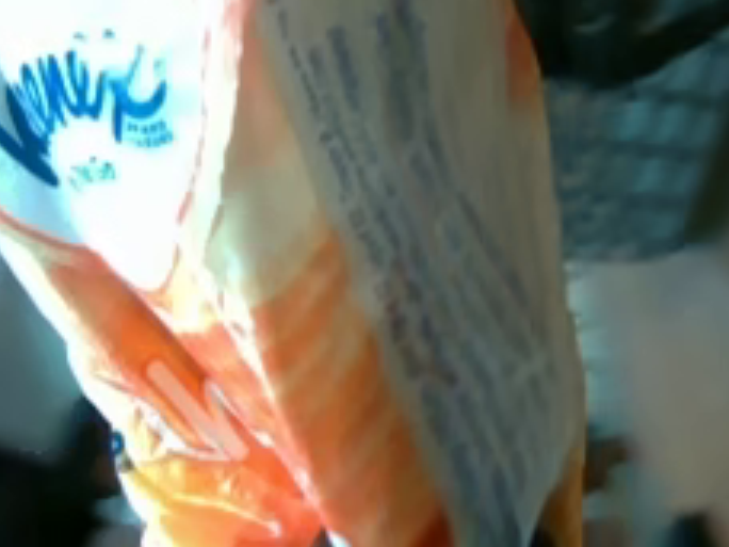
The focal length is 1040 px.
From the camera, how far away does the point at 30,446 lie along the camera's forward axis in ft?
1.666

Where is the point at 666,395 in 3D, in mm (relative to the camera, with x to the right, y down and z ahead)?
(219, 87, 738)

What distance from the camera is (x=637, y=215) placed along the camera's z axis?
25.82 inches

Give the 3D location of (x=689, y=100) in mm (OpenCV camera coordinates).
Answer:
(195, -103, 601)

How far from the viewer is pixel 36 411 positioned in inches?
19.61

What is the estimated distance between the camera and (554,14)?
0.336 m

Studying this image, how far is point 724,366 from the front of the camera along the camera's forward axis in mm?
648

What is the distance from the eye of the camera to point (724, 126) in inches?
24.32

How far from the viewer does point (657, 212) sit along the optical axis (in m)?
0.656

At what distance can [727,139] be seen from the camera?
627 millimetres

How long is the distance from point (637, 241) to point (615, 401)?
21.6 cm

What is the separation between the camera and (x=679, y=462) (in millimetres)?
697

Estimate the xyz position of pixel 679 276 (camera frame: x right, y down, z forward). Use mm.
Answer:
(231, 2, 740)
